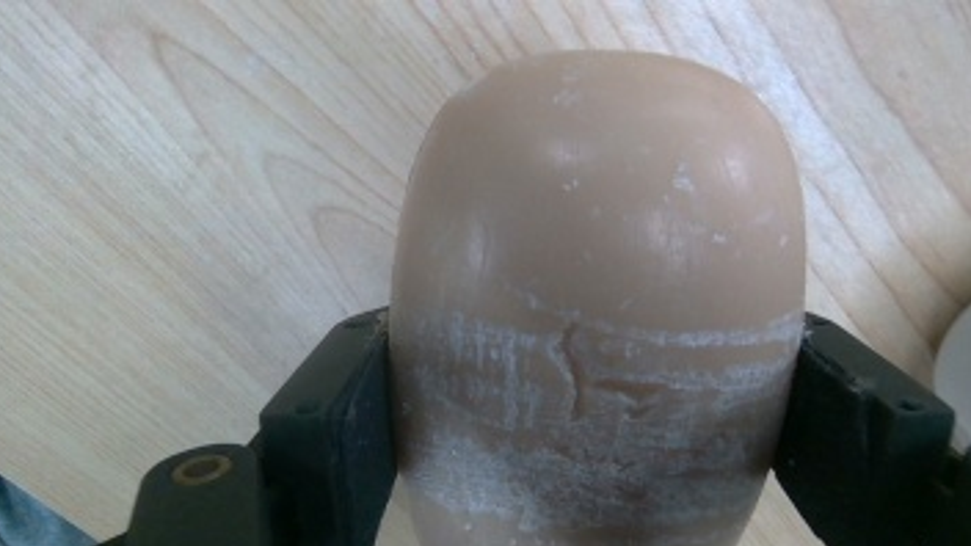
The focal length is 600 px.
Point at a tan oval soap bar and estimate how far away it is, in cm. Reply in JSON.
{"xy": [599, 271], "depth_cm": 6.7}
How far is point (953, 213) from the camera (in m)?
0.138
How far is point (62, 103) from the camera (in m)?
0.129
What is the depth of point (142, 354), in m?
0.154
